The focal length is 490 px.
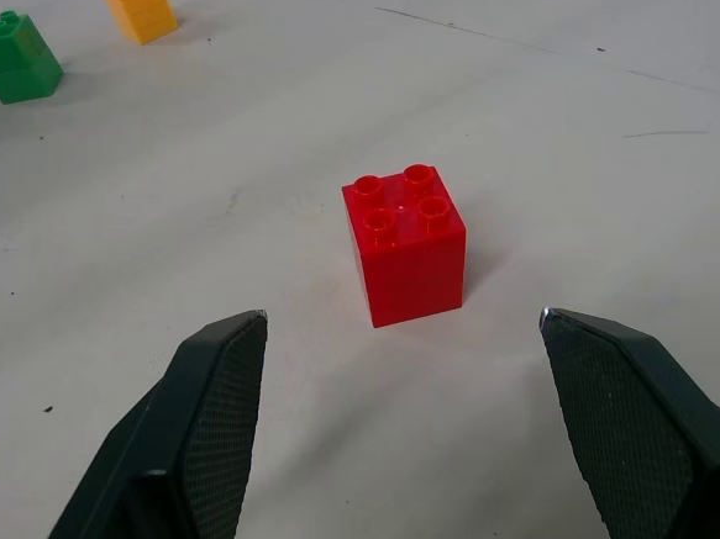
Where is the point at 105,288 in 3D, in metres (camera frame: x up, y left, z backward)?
(-0.007, 0.094, -0.178)

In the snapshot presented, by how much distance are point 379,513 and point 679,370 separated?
2.98 inches

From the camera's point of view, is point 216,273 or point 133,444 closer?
point 133,444

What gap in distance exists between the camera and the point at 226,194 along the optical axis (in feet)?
0.669

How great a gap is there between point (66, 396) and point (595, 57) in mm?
267

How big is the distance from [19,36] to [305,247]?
0.746 ft

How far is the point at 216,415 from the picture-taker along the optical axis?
7.0 cm

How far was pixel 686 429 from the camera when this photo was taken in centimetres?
6.1

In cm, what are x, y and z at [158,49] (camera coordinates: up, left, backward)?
(14.5, 13.2, -31.8)

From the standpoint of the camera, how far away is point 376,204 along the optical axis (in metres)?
0.144

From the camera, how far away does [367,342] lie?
151 mm

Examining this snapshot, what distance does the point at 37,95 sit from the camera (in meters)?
0.287

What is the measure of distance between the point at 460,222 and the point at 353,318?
0.047 m

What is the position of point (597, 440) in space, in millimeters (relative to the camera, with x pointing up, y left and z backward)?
(-28, -39, -80)

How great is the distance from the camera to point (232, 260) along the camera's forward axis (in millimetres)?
178

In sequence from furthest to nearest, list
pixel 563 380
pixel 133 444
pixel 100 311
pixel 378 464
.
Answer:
pixel 100 311, pixel 378 464, pixel 563 380, pixel 133 444

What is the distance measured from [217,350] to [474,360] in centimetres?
8.8

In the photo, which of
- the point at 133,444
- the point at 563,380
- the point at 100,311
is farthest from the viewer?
the point at 100,311

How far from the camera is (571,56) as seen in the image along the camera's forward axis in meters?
0.240

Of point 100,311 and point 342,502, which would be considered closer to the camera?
point 342,502

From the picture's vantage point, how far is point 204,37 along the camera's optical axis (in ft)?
1.061

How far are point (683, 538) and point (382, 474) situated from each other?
73 mm
